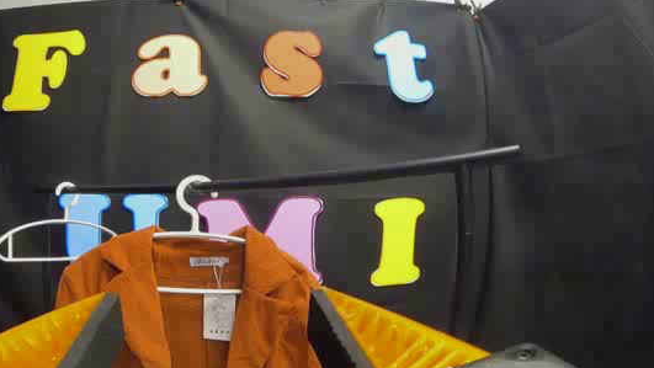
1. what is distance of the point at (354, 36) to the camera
roughly 125.6 cm
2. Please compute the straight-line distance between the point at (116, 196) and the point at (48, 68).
roughly 52.6 cm
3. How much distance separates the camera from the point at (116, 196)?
roughly 100.4 cm
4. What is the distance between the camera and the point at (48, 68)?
roughly 94.9 cm
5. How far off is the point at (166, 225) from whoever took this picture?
roughly 103.3 cm
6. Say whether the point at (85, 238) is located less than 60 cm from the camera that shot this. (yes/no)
no
